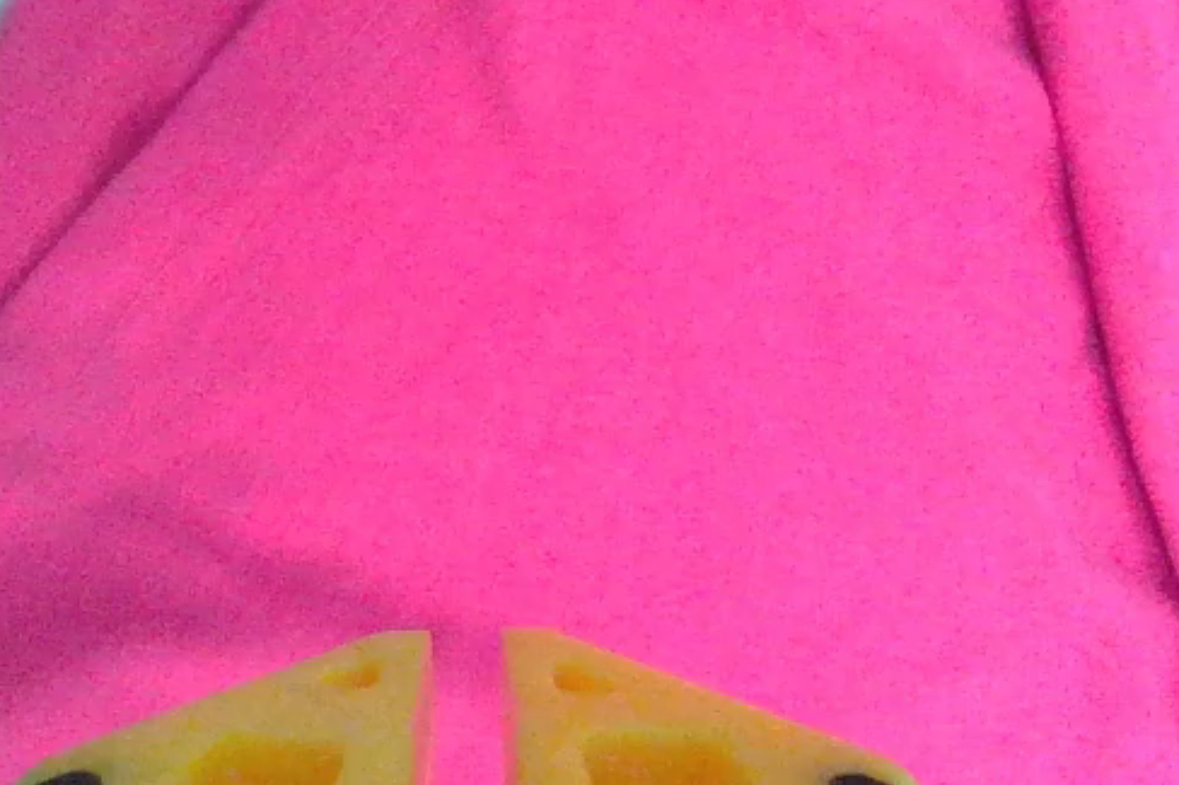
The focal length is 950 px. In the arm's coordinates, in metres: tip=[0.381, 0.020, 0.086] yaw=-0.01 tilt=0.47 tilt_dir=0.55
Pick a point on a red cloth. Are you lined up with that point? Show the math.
Red cloth: at (610, 192)
Going straight down, the gripper lands at: (292, 453)
Gap right in the picture ≈ 0.060 m
Gap up in the picture ≈ 0.042 m
Picture right, in the arm's axes = (cos(yaw), sin(yaw)) = (cos(-0.01), sin(-0.01)) = (1.000, -0.010)
Picture up, in the arm's axes = (-sin(yaw), cos(yaw)) = (0.010, 1.000)
Move = gap right * picture right + gap up * picture up = 0.060 * (1.000, -0.010) + 0.042 * (0.010, 1.000) = (0.060, 0.041) m
Goal = tip + move = (0.381, 0.020) + (0.060, 0.041) = (0.441, 0.061) m
Length of the move = sqrt(0.060^2 + 0.041^2) = 0.073 m
Lined up (within 0.02 m)? 0.073 >= 0.02, so no
